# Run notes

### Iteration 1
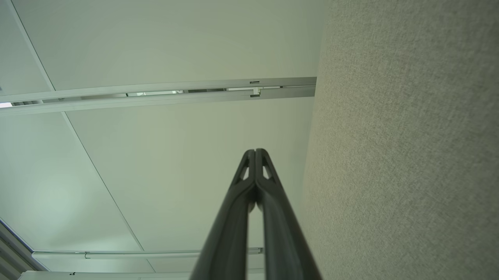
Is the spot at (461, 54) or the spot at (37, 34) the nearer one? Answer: The spot at (461, 54).
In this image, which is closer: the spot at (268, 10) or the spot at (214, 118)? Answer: The spot at (268, 10).
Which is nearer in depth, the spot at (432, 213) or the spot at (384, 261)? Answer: The spot at (432, 213).

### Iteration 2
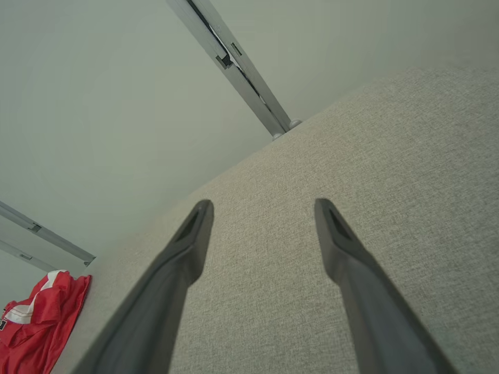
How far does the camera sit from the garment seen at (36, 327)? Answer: 0.418 m.
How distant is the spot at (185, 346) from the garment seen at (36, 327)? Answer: 0.352 m.
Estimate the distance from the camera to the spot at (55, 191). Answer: 0.839 m.

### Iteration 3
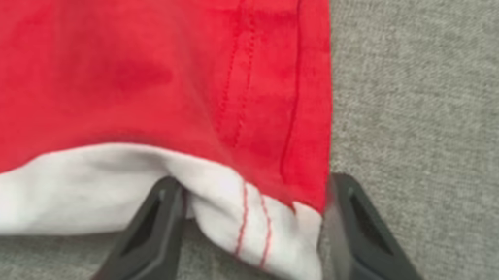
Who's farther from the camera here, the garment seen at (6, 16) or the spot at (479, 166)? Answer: The garment seen at (6, 16).
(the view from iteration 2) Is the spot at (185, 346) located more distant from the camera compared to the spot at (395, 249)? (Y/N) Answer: Y.
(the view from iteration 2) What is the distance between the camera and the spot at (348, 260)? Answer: 0.078 m.

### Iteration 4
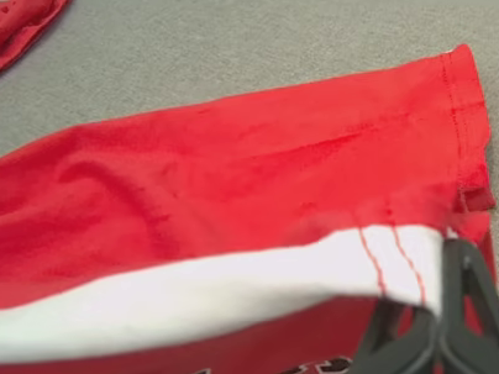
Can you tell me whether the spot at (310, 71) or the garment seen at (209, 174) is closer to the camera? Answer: The garment seen at (209, 174).
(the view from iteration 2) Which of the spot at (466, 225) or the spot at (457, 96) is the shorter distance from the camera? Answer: The spot at (466, 225).

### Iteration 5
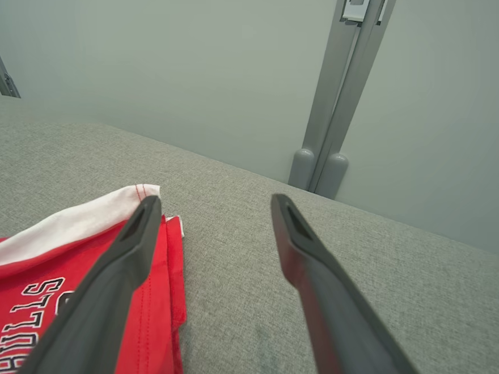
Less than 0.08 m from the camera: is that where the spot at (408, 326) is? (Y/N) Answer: N.
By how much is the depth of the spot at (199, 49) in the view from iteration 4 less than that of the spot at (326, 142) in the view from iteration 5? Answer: 0.111 m.
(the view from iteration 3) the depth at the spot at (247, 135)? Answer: 0.118 m.
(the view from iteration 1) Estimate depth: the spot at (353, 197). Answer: 0.227 m.
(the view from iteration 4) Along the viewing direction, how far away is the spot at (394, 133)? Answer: 0.280 m.
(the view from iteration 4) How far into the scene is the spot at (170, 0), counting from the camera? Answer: 0.498 m.
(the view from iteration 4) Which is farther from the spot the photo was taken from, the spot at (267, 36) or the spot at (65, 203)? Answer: The spot at (267, 36).
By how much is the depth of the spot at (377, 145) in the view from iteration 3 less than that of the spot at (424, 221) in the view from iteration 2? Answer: 0.069 m.
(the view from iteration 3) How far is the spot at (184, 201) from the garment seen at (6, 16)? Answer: 0.093 m.
